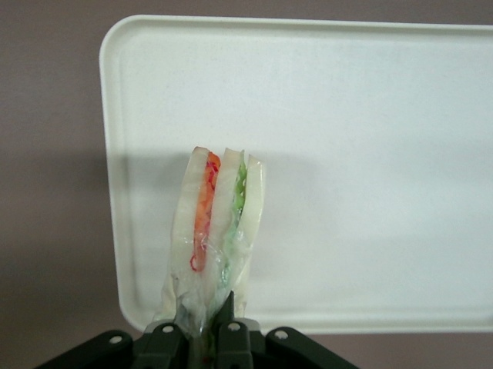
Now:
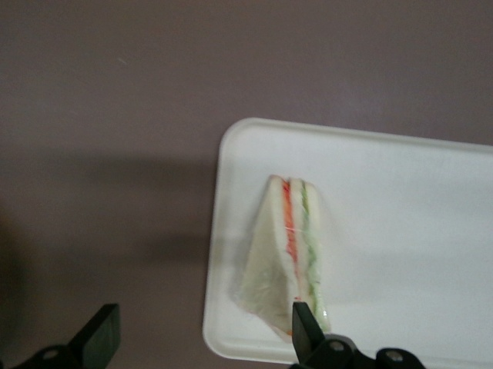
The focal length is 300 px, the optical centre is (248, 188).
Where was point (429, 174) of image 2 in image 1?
[383, 73]
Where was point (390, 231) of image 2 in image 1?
[340, 155]
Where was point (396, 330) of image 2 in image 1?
[359, 281]
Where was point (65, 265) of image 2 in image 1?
out of view
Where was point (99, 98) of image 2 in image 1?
out of view
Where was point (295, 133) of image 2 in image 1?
[196, 32]
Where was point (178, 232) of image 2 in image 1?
[64, 183]
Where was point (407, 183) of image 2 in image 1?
[355, 88]
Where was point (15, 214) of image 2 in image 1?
out of view
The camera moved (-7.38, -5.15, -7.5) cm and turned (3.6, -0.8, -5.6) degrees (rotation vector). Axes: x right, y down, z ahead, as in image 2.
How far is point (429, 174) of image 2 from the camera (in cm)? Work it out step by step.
Same point in image 1: (383, 73)
Lens distortion: small
Corrected for the turn = (383, 73) rotated by (-3.6, 0.8, 5.6) degrees = (395, 107)
Shift in y = 107 - 174 = -67 px
Pixels from centre = 107 - 188 = -81 px
Depth = (focal length × move down - pixels from centre × move ahead) / shift = (300 × (-5.15) - (-81) × (-7.5)) / (-67) = (-1545 - 607.5) / (-67) = -2152.5 / (-67) = 32.1 cm
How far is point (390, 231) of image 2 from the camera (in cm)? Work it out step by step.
Same point in image 1: (340, 155)
Lens distortion: small
Corrected for the turn = (340, 155) rotated by (-3.6, 0.8, 5.6) degrees = (346, 183)
Shift in y = 183 - 231 = -48 px
Pixels from centre = 183 - 188 = -5 px
Depth = (focal length × move down - pixels from centre × move ahead) / shift = (300 × (-5.15) - (-5) × (-7.5)) / (-48) = (-1545 - 37.5) / (-48) = -1582.5 / (-48) = 33.0 cm
